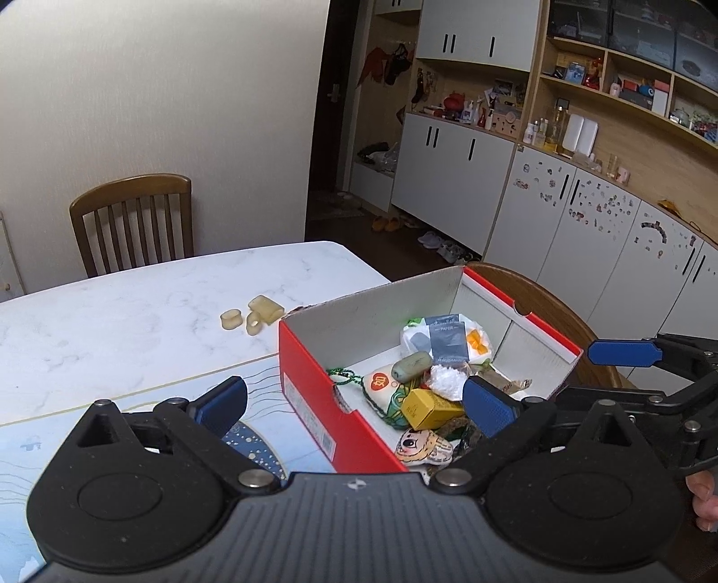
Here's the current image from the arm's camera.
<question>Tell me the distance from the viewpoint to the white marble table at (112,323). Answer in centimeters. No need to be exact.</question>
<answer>41cm</answer>
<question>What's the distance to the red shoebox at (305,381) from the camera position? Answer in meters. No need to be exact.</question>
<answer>0.30m</answer>
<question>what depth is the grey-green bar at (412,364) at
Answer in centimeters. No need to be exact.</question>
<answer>36cm</answer>
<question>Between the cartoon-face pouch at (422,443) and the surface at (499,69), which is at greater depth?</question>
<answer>the surface at (499,69)</answer>
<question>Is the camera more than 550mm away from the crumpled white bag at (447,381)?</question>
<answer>no</answer>
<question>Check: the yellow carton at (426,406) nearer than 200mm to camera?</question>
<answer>no</answer>
